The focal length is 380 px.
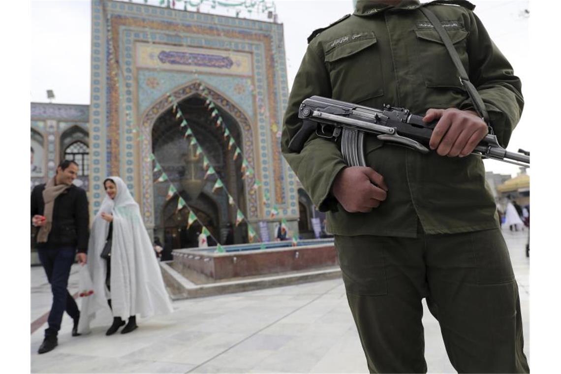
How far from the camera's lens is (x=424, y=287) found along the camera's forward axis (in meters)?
0.69

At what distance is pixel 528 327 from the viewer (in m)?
1.81

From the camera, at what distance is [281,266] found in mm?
4621

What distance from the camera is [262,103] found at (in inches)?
387

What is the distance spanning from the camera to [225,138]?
11.1 meters

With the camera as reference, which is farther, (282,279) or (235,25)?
(235,25)

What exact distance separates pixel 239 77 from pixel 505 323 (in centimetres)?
970

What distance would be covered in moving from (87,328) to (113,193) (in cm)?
89

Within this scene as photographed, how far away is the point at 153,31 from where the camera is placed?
9.27 m

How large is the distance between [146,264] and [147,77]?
25.0 ft

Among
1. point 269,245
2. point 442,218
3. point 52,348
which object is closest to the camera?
point 442,218

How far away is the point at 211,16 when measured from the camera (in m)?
9.38

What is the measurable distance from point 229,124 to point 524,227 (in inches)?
362

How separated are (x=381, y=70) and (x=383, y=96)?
0.16 ft

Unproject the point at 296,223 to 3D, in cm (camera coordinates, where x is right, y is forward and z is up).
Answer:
(44, 1008, -98)

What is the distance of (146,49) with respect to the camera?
9180 mm

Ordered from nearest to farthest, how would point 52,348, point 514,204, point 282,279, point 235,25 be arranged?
point 52,348
point 282,279
point 514,204
point 235,25

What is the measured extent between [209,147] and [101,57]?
13.0 ft

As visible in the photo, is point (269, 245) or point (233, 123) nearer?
point (269, 245)

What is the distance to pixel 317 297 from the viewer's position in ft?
10.5

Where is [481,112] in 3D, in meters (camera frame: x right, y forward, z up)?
(0.34, 0.65, 0.13)

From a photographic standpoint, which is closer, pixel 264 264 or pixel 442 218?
pixel 442 218

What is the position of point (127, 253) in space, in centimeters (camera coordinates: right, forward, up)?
(-100, 247, -44)
